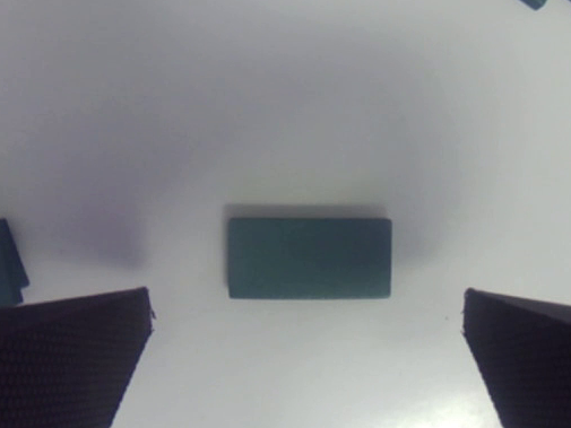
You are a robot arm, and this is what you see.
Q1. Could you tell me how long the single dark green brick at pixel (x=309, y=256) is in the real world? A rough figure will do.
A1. 4 cm.

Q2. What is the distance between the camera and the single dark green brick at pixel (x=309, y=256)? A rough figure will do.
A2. 13 cm.

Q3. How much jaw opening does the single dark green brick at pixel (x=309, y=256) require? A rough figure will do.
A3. 2 cm.

